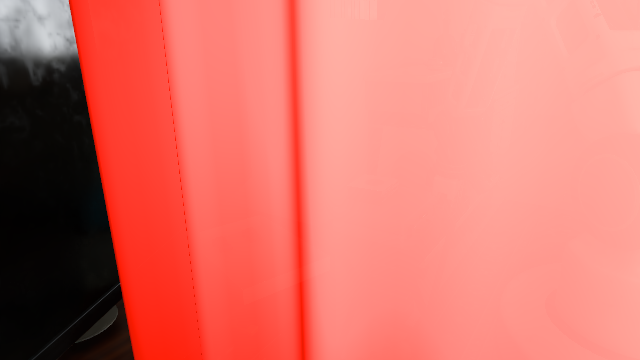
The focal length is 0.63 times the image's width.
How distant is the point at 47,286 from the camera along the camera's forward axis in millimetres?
620

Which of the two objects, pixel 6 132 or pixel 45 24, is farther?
pixel 45 24

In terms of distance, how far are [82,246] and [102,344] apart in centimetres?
22.5

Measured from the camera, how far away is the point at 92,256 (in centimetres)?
71.1

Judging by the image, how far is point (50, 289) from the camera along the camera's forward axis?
62.6 cm

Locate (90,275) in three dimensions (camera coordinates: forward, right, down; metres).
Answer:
(0.708, -0.378, 0.157)

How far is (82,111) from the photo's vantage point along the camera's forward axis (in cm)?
67.6

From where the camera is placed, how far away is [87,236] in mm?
697

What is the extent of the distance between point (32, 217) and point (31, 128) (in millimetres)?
121

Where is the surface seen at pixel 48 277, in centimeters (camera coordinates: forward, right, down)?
(62.1, -39.2, 14.1)

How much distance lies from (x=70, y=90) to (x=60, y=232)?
0.214 metres

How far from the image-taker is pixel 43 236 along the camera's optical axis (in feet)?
1.999

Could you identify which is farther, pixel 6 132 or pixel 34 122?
pixel 34 122

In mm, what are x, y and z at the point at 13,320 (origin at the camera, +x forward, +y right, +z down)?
(566, -404, 185)

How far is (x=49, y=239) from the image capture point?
0.620 metres

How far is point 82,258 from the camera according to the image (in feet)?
2.256

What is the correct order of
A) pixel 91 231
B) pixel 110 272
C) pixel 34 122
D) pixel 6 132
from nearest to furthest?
pixel 6 132
pixel 34 122
pixel 91 231
pixel 110 272

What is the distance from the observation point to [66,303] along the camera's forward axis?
65.7cm

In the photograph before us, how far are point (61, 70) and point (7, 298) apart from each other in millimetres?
324

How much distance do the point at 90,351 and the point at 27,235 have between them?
0.303 metres

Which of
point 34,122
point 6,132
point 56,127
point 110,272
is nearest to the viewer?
point 6,132

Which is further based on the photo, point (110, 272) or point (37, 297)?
point (110, 272)

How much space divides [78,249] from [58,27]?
1.099 feet
